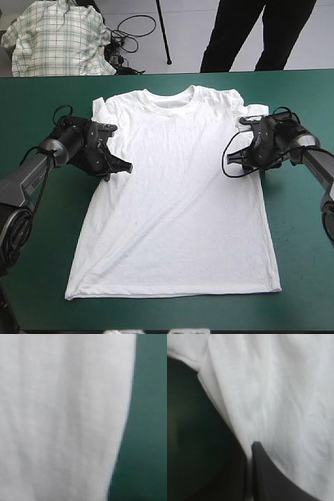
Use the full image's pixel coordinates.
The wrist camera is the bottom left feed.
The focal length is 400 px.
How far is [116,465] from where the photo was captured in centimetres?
12.0

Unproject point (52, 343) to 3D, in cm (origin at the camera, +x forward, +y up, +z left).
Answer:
(11.3, 2.1, 0.9)

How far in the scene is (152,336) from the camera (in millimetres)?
116

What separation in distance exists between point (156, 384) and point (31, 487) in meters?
0.048

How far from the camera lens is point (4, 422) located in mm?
115

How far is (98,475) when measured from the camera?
0.117 metres

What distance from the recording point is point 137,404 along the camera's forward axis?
0.387ft

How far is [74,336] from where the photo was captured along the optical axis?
114 mm

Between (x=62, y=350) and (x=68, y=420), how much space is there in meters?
0.020

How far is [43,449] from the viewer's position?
11.7cm

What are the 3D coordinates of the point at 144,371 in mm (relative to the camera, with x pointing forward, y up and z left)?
(117, 13, -17)

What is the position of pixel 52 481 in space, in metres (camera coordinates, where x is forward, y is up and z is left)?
(0.118, -0.019, 0.009)

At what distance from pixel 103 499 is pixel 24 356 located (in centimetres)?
4.8

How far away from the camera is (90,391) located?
4.53 inches

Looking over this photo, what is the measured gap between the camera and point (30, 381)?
0.373 ft
